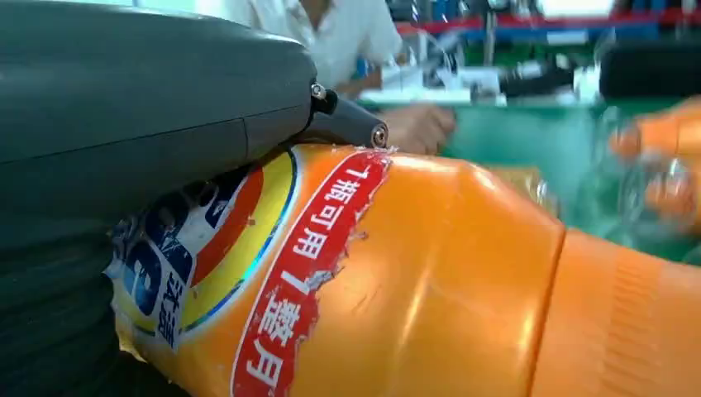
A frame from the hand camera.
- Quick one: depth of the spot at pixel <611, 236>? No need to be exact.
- 28cm
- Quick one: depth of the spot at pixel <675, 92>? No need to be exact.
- 62cm
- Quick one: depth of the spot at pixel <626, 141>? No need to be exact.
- 37cm
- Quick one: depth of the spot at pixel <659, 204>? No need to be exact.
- 27cm
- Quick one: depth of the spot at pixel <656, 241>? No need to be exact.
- 27cm
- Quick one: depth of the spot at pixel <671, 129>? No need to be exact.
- 35cm
